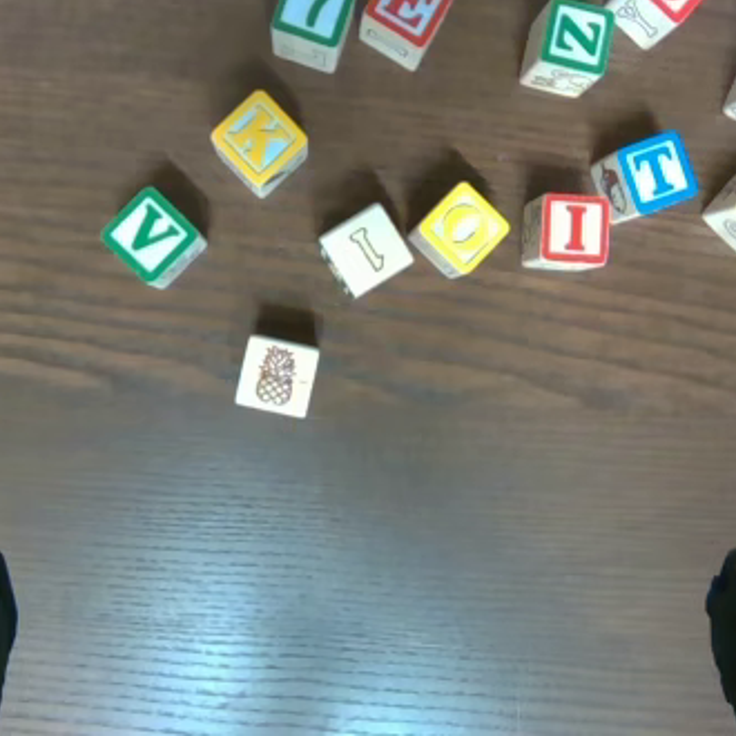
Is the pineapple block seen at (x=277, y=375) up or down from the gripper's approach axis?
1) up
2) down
2
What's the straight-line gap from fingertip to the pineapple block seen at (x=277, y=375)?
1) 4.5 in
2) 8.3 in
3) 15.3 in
2
